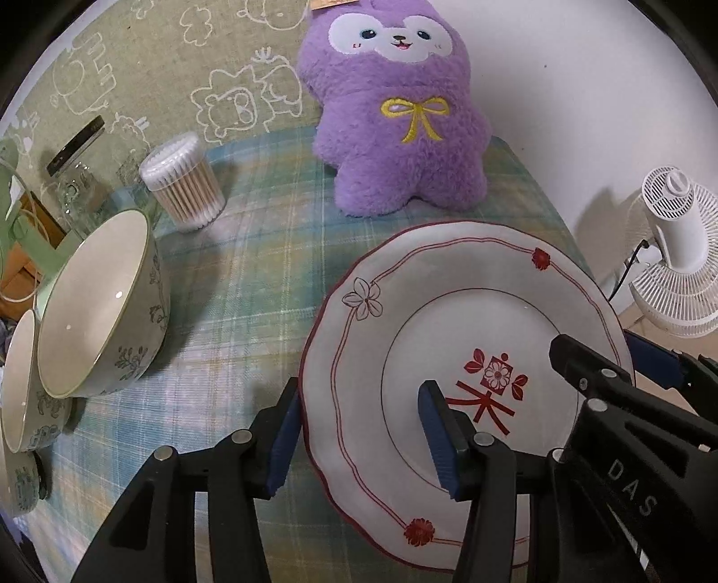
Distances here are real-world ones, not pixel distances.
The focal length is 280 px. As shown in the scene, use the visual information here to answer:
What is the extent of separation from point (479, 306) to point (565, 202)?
41.8 centimetres

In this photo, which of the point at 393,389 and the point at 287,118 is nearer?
the point at 393,389

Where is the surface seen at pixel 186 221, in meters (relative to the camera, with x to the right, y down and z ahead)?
(-0.150, -0.078, 0.193)

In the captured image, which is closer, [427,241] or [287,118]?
[427,241]

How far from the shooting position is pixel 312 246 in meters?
0.183

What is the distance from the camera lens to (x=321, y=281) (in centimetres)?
16.9

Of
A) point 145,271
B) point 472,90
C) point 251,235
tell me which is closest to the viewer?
point 145,271

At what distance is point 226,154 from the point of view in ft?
0.811

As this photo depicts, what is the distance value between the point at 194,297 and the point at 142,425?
10.0cm

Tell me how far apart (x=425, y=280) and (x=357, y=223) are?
0.078 metres

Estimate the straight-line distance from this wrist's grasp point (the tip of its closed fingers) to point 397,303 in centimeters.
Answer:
4.3

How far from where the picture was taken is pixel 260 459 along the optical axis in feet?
0.221

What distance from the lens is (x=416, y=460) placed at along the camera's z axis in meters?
0.112

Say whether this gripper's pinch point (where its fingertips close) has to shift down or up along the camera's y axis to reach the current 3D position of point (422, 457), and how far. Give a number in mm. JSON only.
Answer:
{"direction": "down", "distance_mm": 32}

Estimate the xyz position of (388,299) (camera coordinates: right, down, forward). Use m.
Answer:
(0.013, -0.006, 0.133)

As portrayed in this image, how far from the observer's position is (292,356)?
0.485 ft

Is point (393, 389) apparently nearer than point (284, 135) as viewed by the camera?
Yes

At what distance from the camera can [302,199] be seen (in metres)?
0.207

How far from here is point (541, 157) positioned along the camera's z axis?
0.290m

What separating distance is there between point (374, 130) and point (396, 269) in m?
0.092

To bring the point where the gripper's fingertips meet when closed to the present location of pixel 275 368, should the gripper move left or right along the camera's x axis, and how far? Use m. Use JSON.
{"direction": "left", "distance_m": 0.048}

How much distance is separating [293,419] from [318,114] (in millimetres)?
301

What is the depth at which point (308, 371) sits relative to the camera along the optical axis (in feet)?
0.360

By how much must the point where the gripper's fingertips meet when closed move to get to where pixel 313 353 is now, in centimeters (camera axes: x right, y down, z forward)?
(-2.0, -1.8, -1.7)

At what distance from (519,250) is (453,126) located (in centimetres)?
9.1

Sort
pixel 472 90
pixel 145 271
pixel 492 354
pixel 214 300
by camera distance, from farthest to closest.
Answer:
pixel 472 90
pixel 214 300
pixel 492 354
pixel 145 271

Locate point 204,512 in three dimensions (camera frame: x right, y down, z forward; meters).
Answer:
(-0.089, 0.113, 0.106)
